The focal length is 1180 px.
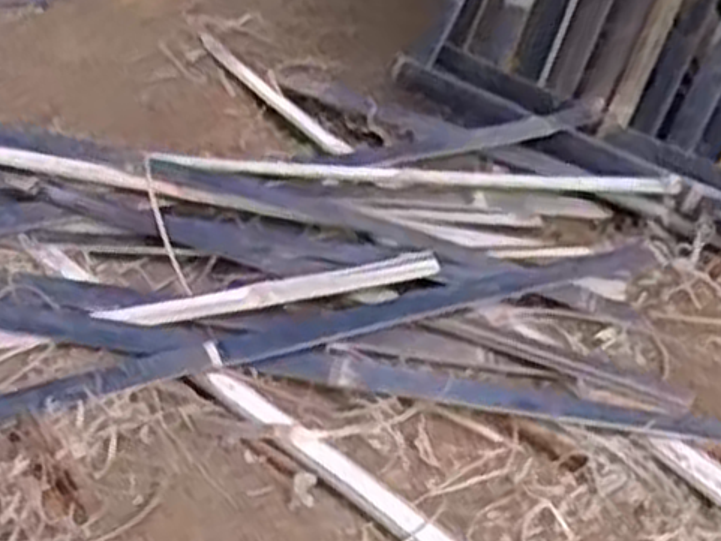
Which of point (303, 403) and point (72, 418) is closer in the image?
point (72, 418)

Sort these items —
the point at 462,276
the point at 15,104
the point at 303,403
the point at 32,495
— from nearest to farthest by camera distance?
the point at 32,495 → the point at 303,403 → the point at 462,276 → the point at 15,104

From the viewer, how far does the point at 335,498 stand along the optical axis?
3.141ft

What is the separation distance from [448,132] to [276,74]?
0.386 m

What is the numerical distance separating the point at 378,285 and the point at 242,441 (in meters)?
0.244

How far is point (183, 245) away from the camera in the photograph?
126.1 centimetres

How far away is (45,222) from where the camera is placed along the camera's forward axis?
1.229 metres

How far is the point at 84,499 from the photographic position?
0.893 metres

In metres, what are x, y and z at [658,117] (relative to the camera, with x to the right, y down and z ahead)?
(0.353, -0.179, 1.497)

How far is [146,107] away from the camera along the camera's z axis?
164.3 centimetres

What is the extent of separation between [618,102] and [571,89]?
4.20 inches

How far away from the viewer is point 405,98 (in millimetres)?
1745

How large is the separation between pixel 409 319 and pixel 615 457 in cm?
23.8

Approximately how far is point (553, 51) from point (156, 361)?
2.716 ft

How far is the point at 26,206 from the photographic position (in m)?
1.256

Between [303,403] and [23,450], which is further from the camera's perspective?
[303,403]

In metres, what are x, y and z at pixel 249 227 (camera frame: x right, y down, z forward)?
(-0.125, -0.047, 1.306)

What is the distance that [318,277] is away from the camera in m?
1.183

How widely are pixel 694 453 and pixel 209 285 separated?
49.0 centimetres

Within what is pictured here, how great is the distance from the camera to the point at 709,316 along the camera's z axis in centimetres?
125.2

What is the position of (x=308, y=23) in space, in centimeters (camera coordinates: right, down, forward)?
(-9.8, -42.5, 210.7)

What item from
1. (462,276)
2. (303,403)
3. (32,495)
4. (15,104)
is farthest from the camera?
(15,104)
